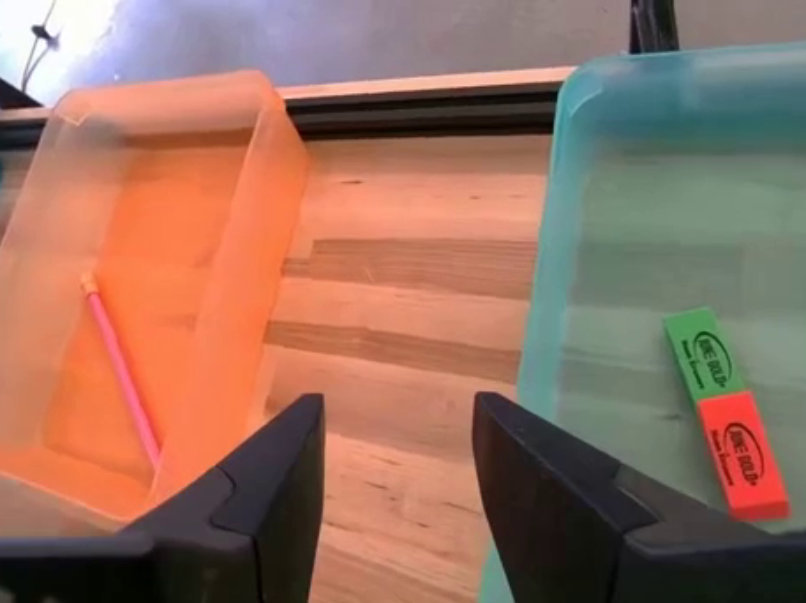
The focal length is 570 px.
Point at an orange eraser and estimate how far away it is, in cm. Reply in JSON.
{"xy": [750, 476], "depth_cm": 22.9}
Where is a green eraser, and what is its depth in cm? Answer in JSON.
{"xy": [711, 372], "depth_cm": 24.5}
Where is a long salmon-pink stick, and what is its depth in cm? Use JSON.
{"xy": [106, 328], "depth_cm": 39.9}
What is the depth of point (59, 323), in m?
0.42
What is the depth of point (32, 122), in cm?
51.0
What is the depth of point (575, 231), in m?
0.29
